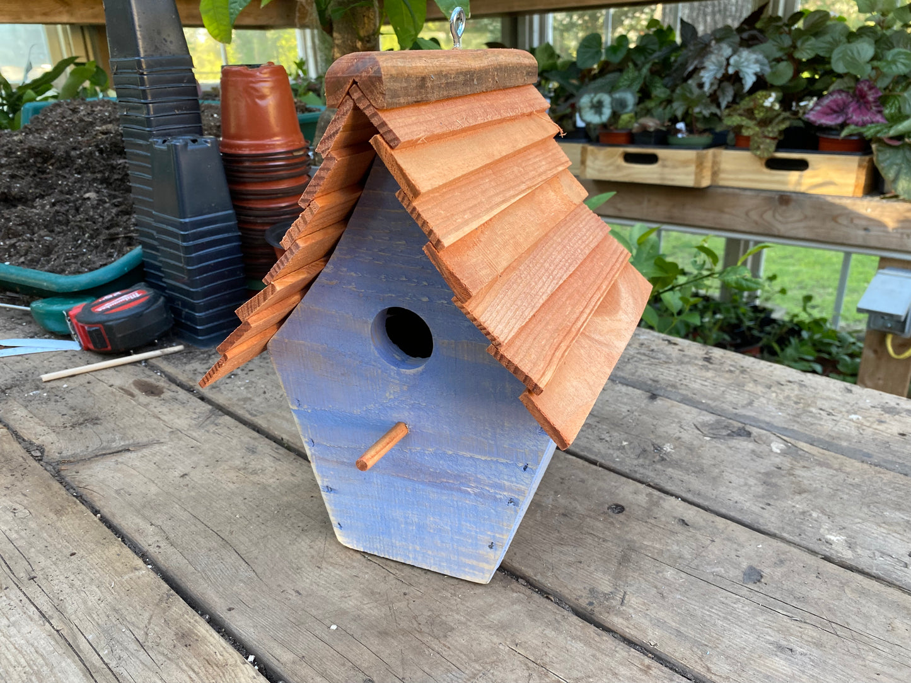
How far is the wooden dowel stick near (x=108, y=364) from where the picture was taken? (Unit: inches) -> 27.2 in
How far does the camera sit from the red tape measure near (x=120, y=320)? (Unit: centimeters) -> 69.4 cm
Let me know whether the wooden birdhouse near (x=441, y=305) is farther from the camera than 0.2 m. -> yes
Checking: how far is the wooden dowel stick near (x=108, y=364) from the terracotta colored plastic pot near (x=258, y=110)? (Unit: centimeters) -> 22.5 cm
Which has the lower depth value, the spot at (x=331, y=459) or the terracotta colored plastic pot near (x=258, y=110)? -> the spot at (x=331, y=459)
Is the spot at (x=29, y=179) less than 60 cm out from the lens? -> no
